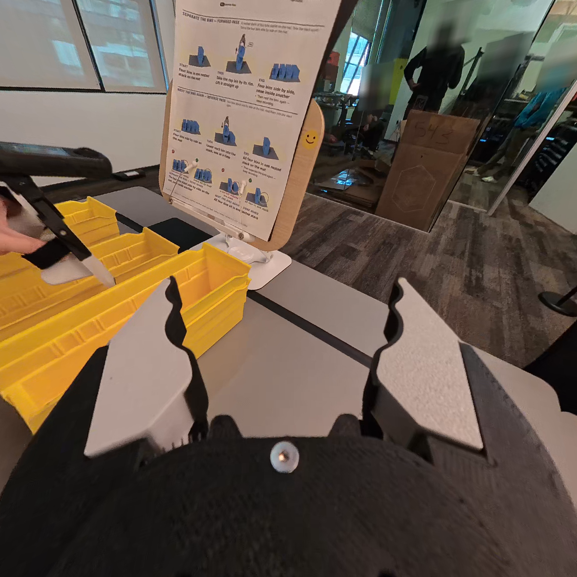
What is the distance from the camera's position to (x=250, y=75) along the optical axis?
1.210 ft

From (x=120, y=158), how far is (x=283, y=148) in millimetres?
3220

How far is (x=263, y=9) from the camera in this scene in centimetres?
34.2

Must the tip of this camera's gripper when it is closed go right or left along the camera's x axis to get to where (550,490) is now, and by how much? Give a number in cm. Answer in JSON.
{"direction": "right", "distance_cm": 5.4}

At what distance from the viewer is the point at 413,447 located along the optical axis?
6.2 cm

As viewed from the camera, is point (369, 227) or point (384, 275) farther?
point (369, 227)

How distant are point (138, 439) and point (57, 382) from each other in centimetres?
35.6

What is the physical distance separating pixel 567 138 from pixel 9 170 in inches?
208.79

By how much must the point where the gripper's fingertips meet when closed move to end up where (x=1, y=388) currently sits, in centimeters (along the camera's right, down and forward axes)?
(-30.2, 11.9, 10.3)

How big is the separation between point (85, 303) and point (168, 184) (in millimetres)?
314

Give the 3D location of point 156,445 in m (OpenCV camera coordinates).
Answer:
(-0.033, 0.039, 0.060)

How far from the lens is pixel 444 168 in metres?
2.12

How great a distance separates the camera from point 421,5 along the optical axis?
4.51m

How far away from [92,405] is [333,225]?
248.4 cm

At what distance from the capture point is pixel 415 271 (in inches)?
76.08

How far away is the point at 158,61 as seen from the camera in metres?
2.65

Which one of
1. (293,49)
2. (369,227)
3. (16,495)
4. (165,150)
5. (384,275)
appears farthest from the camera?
(369,227)

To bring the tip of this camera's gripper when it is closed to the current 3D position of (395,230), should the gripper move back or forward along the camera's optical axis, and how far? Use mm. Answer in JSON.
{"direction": "forward", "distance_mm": 2306}

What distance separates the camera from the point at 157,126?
9.404ft

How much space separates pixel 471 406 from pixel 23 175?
41.6 centimetres

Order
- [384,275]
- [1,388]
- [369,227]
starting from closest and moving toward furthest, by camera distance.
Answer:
[1,388] < [384,275] < [369,227]

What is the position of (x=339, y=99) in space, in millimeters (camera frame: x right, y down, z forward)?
(881, -3242, 4162)

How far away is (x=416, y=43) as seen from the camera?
4815 mm

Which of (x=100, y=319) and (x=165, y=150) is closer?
(x=100, y=319)

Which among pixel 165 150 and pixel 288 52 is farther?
pixel 165 150

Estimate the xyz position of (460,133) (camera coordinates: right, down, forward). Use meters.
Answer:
(1.389, -1.251, 1.955)

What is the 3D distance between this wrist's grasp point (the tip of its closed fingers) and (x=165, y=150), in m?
0.50
